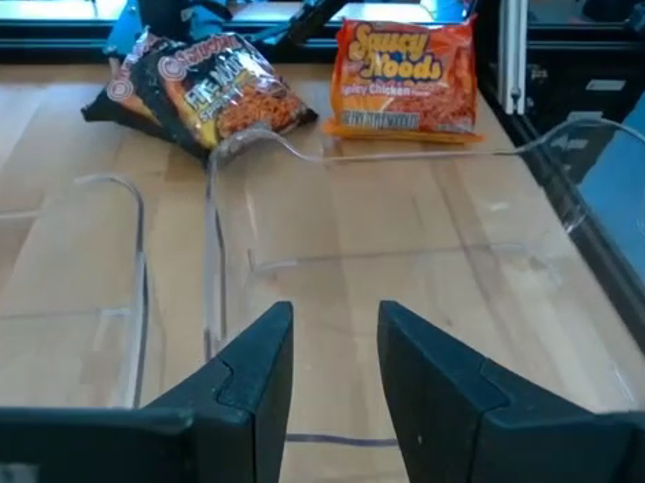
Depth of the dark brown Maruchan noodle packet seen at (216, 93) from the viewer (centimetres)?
Roughly 37.1 centimetres.

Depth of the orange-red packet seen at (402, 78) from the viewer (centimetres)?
Roughly 39.1 centimetres.

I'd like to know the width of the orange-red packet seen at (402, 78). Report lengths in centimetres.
12.8 centimetres

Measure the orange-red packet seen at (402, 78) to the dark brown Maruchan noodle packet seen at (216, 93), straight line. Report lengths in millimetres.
That's roughly 164 millimetres.

